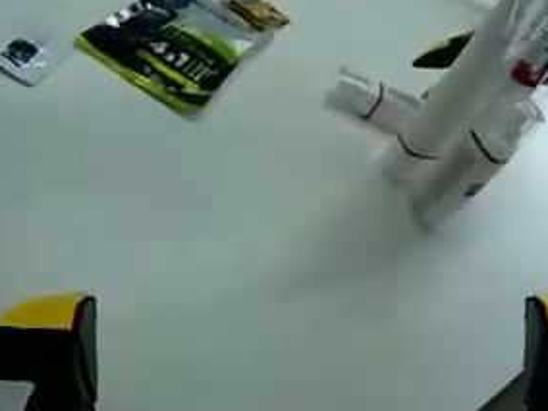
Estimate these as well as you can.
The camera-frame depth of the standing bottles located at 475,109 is 0.257 metres.
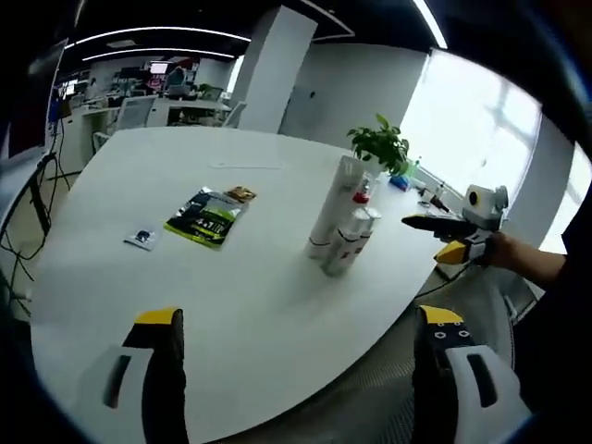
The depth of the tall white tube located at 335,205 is 0.295 metres.
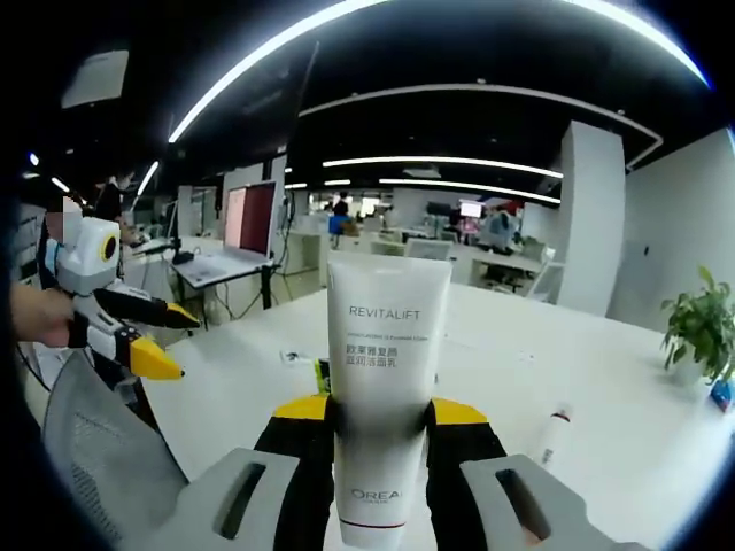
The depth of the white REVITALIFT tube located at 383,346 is 0.102 metres.
